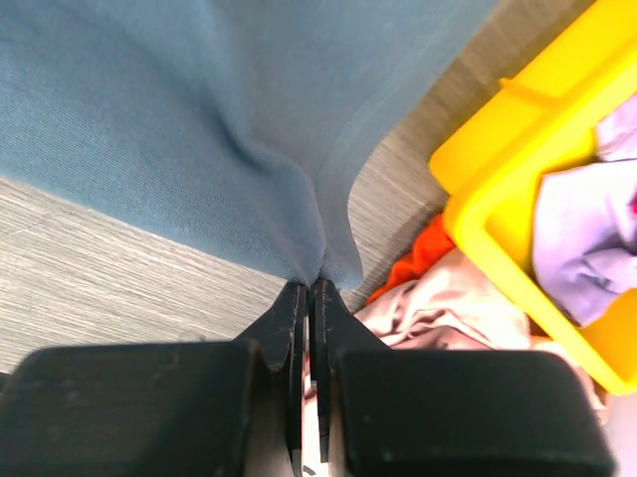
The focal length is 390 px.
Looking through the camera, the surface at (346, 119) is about 0.179 metres away.
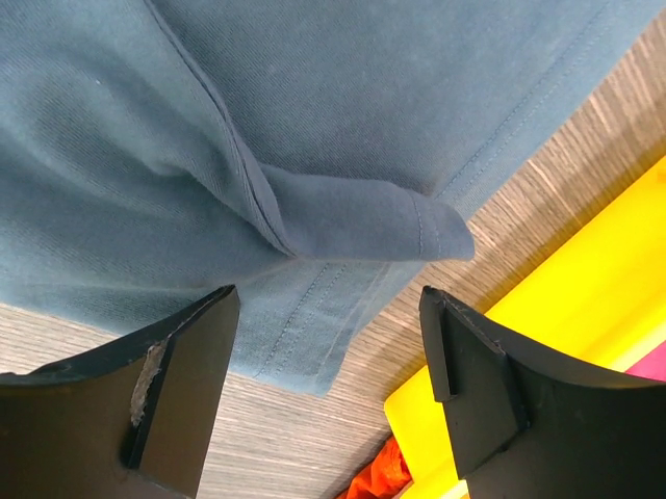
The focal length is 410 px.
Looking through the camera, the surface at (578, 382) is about 0.064 metres away.
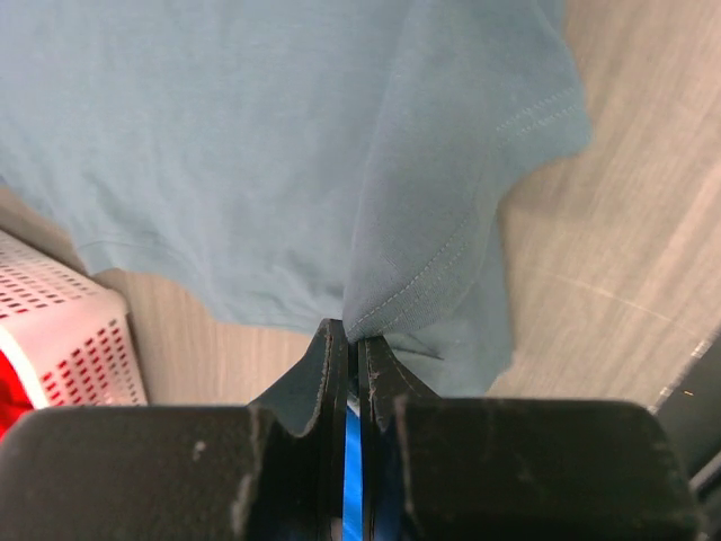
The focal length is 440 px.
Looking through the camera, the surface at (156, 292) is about 0.374 metres away.
